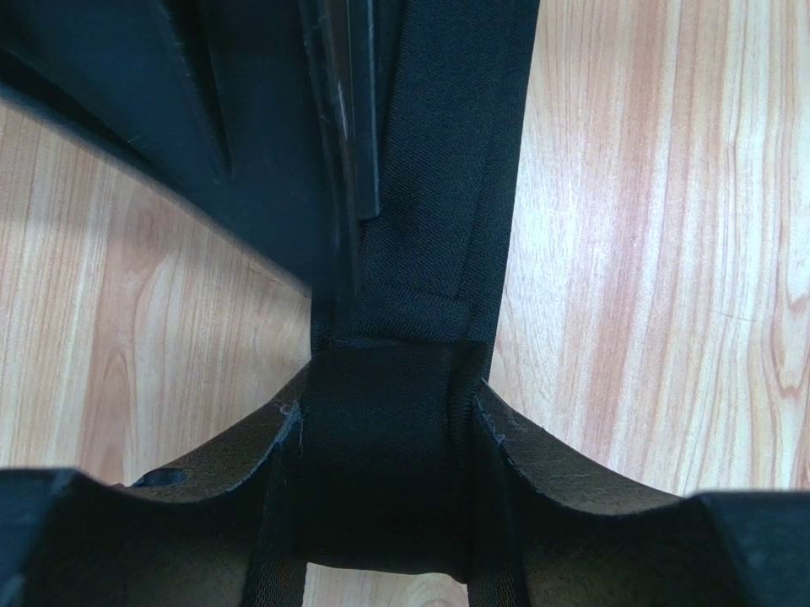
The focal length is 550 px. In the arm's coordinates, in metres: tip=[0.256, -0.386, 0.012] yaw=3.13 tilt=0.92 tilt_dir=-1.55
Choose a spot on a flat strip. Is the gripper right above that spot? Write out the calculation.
Flat strip: at (440, 190)
Going straight down, the gripper lands at: (389, 378)
Offset right in the image: about 0.013 m
Offset up in the image: about 0.052 m
Image right, in the arm's axes = (cos(yaw), sin(yaw)) = (cos(3.13), sin(3.13)) = (-1.000, 0.012)
Image up, in the arm's axes = (-sin(yaw), cos(yaw)) = (-0.012, -1.000)
Move = offset right * image right + offset up * image up = 0.013 * (-1.000, 0.012) + 0.052 * (-0.012, -1.000) = (-0.014, -0.052) m
Goal = tip + move = (0.256, -0.386) + (-0.014, -0.052) = (0.242, -0.438) m
Length of the move = sqrt((-0.014)^2 + (-0.052)^2) = 0.054 m
Lined up (within 0.02 m)? 0.054 >= 0.02, so no
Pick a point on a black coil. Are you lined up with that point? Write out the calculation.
Black coil: at (391, 467)
Going straight down, the gripper lands at: (389, 378)
Offset right in the image: about 0.002 m
Offset up in the image: about -0.015 m
Image right, in the arm's axes = (cos(yaw), sin(yaw)) = (cos(3.13), sin(3.13)) = (-1.000, 0.012)
Image up, in the arm's axes = (-sin(yaw), cos(yaw)) = (-0.012, -1.000)
Move = offset right * image right + offset up * image up = 0.002 * (-1.000, 0.012) + (-0.015) * (-0.012, -1.000) = (-0.002, 0.015) m
Goal = tip + move = (0.256, -0.386) + (-0.002, 0.015) = (0.254, -0.371) m
Length of the move = sqrt((-0.002)^2 + 0.015^2) = 0.015 m
Lined up (within 0.02 m)? 0.015 < 0.02, so yes
